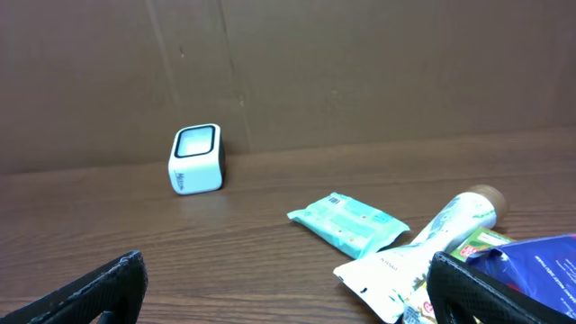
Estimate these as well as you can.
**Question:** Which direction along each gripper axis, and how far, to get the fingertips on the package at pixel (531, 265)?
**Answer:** right: 16.3 centimeters, then down: 7.2 centimeters, then forward: 7.5 centimeters

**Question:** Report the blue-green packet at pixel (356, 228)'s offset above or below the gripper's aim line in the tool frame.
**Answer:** down: 14.9 centimeters

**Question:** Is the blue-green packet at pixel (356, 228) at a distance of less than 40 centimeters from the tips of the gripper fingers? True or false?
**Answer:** true

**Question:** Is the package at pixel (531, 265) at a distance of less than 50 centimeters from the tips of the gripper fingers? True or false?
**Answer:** true

